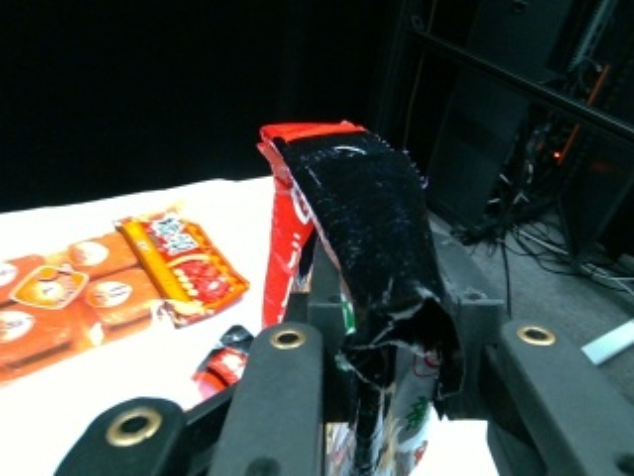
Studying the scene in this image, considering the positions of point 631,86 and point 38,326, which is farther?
point 631,86

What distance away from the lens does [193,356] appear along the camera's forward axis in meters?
0.41

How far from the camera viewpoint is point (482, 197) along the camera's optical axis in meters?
1.62

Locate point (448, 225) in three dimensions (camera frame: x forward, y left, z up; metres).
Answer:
(1.770, -0.553, 0.054)

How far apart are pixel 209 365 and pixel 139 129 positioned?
3.412 ft

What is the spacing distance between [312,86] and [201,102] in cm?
37.5

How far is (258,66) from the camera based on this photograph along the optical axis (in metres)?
1.32

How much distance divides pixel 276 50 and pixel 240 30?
12.8 centimetres

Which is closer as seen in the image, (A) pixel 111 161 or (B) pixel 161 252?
(B) pixel 161 252

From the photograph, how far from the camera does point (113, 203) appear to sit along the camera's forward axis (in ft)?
1.87

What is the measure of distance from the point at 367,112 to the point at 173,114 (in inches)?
26.69

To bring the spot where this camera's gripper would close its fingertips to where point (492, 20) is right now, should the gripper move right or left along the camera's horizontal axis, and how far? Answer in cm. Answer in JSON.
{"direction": "right", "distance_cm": 52.8}

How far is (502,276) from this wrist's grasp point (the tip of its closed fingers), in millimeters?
1674

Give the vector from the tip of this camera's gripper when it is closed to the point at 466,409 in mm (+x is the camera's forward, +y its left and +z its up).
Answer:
(-34, -10, -25)

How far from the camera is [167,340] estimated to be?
0.42 meters

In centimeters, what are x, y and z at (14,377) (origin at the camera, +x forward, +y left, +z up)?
(36.5, 24.3, -11.3)

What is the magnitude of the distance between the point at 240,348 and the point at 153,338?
84 mm

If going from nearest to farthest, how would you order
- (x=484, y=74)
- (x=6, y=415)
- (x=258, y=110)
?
(x=6, y=415) < (x=484, y=74) < (x=258, y=110)

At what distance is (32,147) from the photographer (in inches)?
43.94

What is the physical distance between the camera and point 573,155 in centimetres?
180.8

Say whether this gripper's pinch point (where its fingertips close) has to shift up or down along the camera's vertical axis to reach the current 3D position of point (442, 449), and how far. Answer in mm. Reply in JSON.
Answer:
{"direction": "down", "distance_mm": 174}

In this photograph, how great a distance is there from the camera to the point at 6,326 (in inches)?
15.09

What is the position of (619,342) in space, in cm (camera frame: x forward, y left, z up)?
(137.2, -101.8, -35.1)

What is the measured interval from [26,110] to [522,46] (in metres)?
1.36

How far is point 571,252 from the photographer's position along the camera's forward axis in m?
1.57

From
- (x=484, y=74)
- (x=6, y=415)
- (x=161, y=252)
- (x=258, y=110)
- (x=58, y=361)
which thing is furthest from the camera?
(x=258, y=110)

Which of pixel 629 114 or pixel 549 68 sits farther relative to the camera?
pixel 549 68
